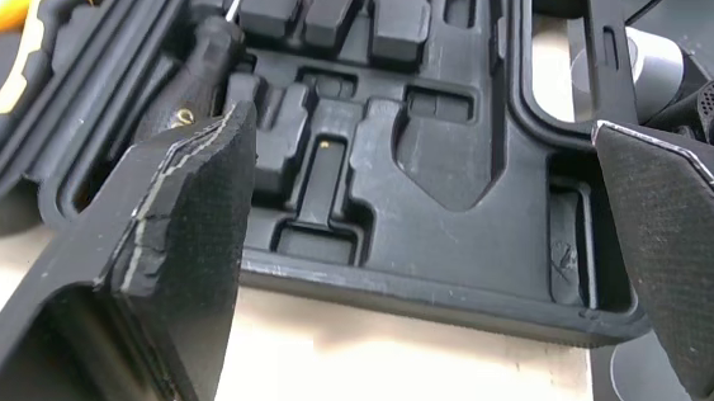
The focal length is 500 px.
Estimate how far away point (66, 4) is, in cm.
18.4
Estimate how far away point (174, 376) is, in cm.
6.4
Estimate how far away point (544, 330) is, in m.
0.145
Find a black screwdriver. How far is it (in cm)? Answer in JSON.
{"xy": [189, 98], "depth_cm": 17.3}
